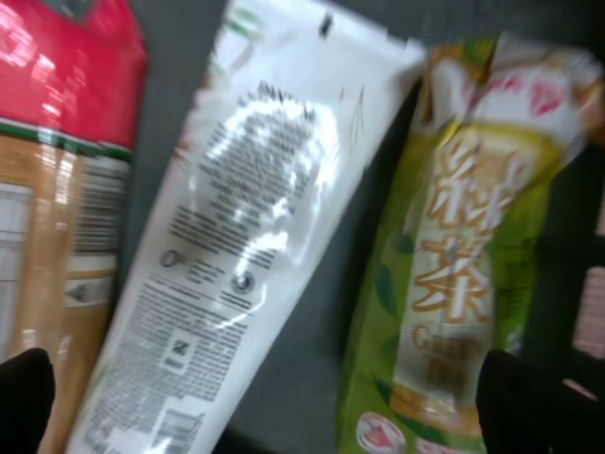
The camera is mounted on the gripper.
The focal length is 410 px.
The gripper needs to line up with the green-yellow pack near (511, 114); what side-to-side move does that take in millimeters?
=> right by 67 millimeters
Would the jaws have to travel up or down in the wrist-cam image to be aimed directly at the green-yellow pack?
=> up
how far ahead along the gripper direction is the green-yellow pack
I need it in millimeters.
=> around 38 millimeters
